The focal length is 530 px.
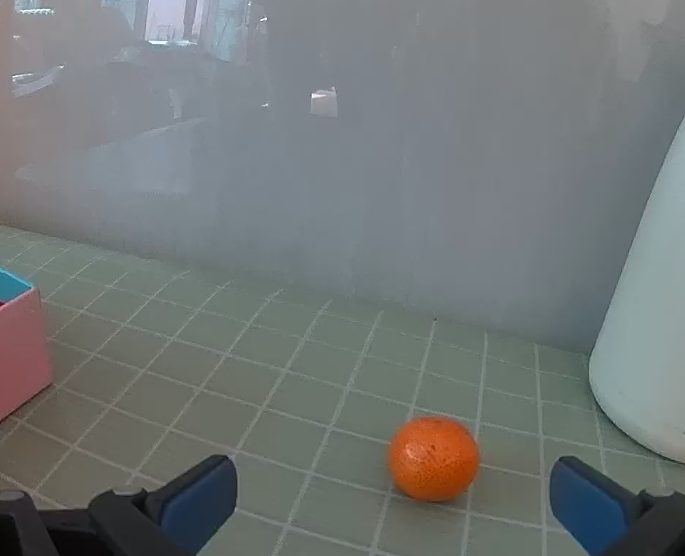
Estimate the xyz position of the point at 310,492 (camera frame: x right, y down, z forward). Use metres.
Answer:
(-0.016, 0.096, 0.230)

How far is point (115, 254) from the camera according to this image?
0.420 metres

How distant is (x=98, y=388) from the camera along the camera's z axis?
0.898ft

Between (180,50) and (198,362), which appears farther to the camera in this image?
(180,50)

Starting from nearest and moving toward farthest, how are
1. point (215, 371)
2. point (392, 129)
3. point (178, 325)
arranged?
point (215, 371) < point (178, 325) < point (392, 129)

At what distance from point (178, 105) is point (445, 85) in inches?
8.47

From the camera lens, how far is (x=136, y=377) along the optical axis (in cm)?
28.7

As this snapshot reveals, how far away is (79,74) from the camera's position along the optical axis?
43.2cm

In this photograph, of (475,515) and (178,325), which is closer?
(475,515)

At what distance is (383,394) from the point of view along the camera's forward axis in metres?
0.301

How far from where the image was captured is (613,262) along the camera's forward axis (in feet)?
1.193

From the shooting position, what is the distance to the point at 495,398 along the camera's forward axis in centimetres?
30.9

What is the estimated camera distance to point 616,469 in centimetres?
25.8

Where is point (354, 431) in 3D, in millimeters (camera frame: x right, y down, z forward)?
(6, 79, 271)

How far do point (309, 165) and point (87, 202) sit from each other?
9.14 inches

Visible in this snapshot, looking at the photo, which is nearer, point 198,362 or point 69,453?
point 69,453

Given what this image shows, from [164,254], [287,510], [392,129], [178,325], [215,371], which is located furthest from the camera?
[164,254]

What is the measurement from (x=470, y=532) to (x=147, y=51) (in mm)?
425

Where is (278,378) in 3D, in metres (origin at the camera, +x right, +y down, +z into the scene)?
(-0.037, 0.057, 0.303)

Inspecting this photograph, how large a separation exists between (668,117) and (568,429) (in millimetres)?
228

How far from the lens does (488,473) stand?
251mm

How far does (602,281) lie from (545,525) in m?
0.214

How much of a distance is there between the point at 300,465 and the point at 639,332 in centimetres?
20.0
